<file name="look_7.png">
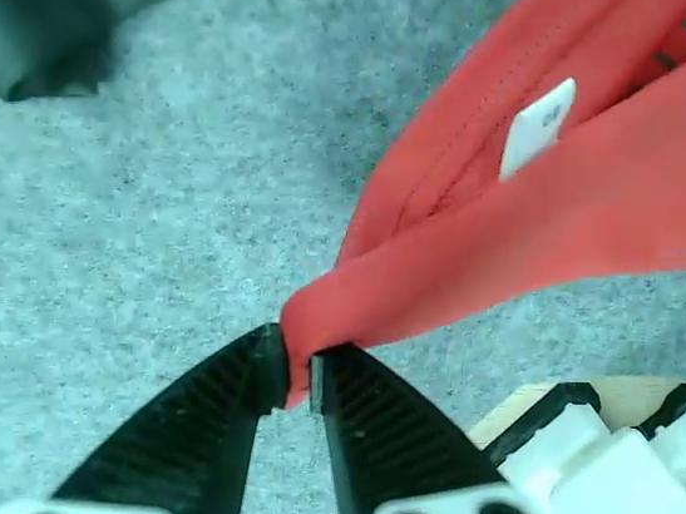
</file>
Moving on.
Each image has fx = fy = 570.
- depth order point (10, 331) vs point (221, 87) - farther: Point (10, 331)
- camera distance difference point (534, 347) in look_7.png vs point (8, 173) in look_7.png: 6 centimetres
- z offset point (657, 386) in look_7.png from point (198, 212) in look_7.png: 7 centimetres
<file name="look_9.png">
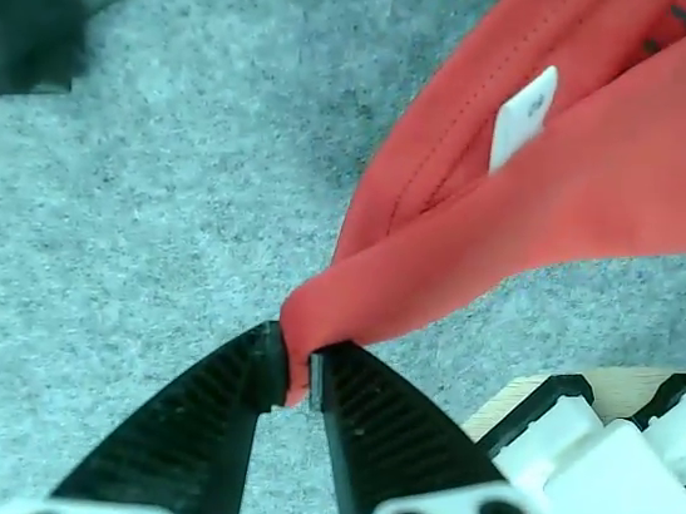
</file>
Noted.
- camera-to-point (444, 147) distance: 14 centimetres
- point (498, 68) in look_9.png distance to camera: 13 centimetres
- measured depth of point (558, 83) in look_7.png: 14 centimetres
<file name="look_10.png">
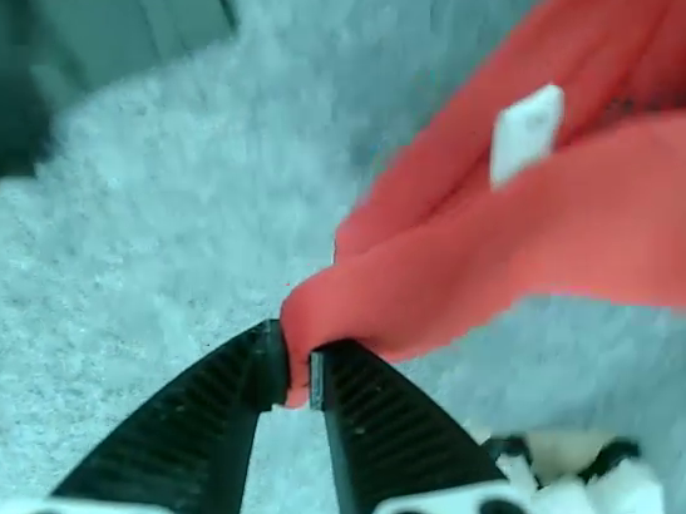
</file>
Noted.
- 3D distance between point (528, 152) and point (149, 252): 11 centimetres
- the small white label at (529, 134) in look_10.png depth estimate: 14 centimetres
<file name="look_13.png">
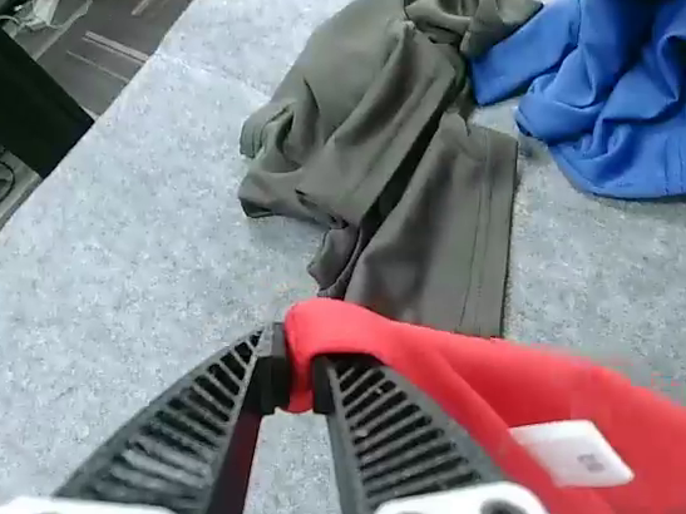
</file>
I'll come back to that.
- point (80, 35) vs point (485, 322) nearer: Point (485, 322)
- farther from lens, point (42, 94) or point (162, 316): Point (42, 94)
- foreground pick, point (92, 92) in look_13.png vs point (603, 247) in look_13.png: Point (603, 247) in look_13.png
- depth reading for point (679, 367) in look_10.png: 22 centimetres
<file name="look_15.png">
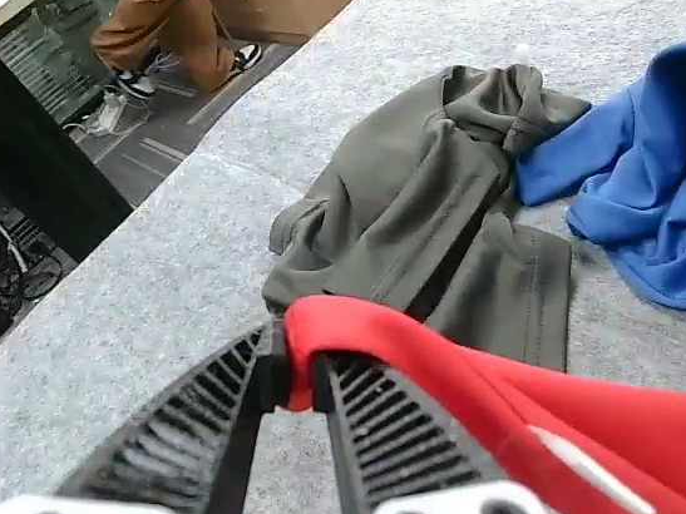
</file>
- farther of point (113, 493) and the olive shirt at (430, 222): The olive shirt at (430, 222)
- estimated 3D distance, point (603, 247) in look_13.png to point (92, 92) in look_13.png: 153 centimetres
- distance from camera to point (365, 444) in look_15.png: 9 centimetres
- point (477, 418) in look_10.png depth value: 22 centimetres
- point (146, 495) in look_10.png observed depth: 8 centimetres
